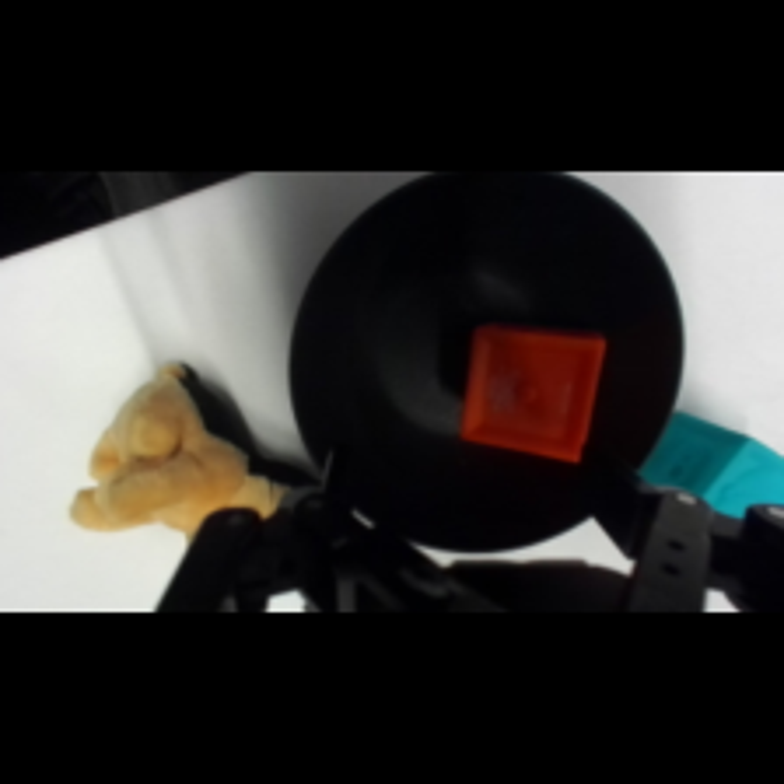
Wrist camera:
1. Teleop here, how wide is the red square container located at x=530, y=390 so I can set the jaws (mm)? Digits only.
57
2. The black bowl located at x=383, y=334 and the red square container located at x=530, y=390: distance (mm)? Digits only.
86
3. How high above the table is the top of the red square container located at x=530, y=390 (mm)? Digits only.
61
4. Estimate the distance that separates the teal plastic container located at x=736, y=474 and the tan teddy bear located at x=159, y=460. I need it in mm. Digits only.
281
